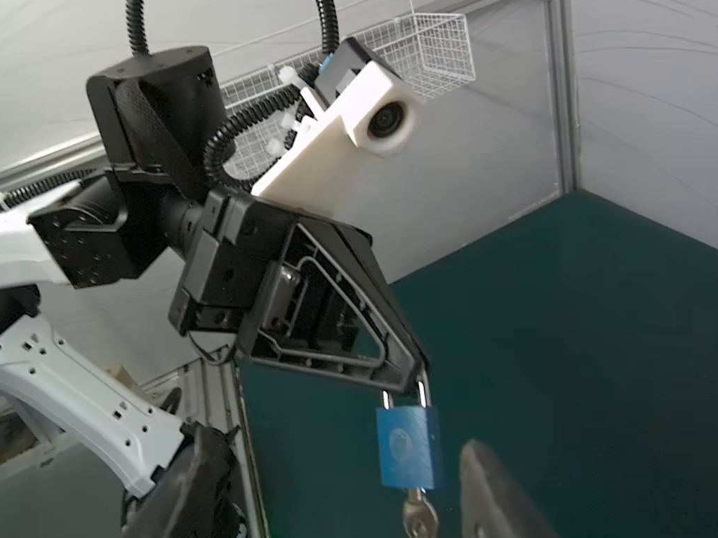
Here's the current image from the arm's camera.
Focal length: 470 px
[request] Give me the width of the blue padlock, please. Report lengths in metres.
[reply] 0.022 m
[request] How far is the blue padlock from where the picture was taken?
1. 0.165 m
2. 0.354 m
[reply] 1
